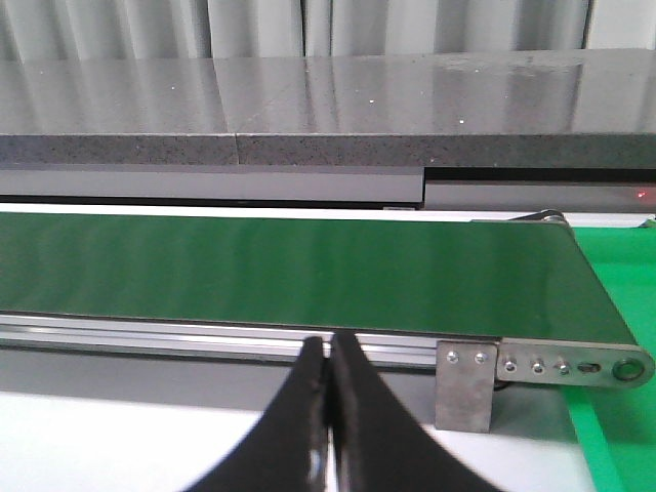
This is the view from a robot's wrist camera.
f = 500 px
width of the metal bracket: 3.3 cm
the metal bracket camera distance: 30.0 cm
